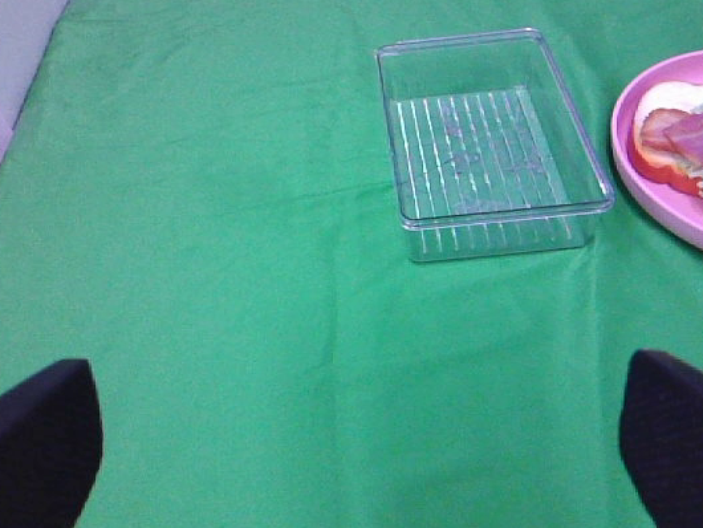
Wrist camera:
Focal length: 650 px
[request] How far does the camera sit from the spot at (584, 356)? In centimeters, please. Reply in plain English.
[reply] The estimated depth of the spot at (584, 356) from the camera is 39.3 cm.
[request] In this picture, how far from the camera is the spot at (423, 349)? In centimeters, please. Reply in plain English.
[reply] From the viewpoint of this photo, the spot at (423, 349) is 40.4 cm away.
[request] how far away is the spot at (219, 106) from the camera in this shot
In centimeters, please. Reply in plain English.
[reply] The spot at (219, 106) sits 55.3 cm from the camera.
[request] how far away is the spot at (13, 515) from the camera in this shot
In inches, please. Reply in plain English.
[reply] The distance from the camera to the spot at (13, 515) is 3.8 in.
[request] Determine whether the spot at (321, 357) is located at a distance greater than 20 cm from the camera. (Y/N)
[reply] Y
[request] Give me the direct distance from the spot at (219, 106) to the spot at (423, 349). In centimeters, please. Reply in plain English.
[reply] The spot at (423, 349) lies at a distance from the spot at (219, 106) of about 28.5 cm.
